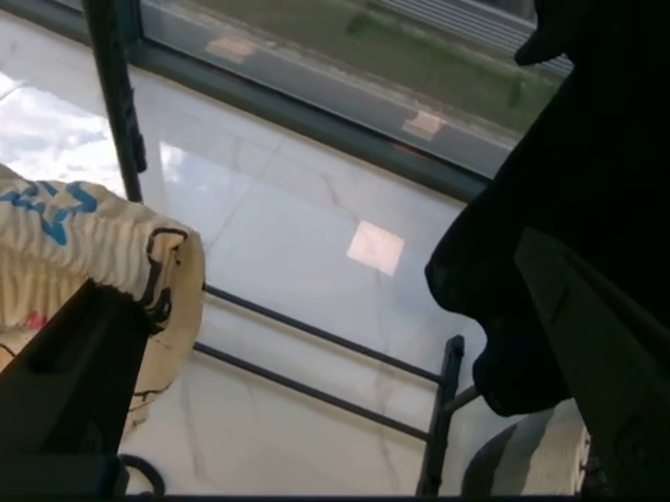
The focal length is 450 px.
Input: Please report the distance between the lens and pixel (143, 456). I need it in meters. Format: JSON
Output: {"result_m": 0.887}
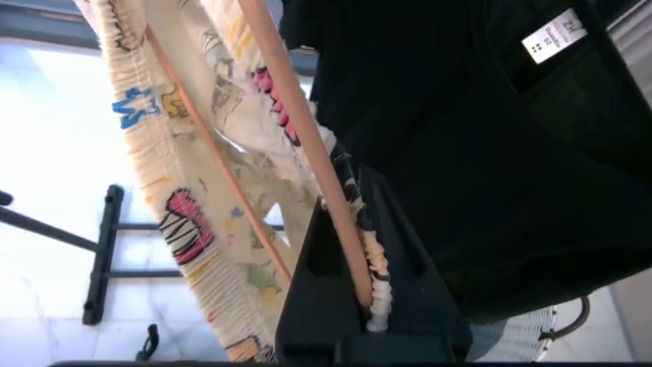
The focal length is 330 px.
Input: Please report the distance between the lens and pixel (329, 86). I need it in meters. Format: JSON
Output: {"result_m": 0.424}
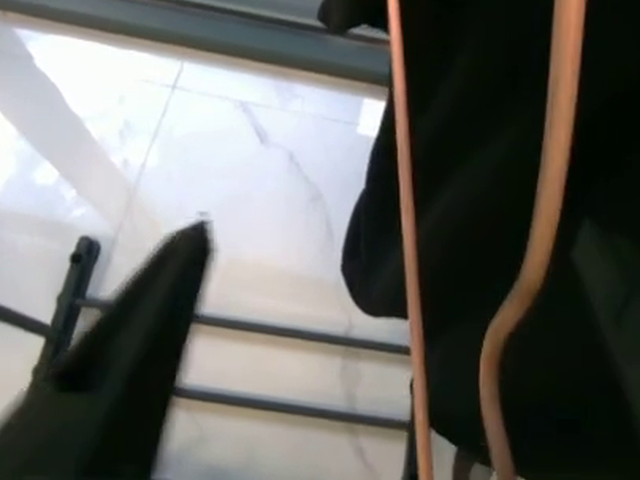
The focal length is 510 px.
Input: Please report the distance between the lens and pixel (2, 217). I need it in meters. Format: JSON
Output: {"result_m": 1.114}
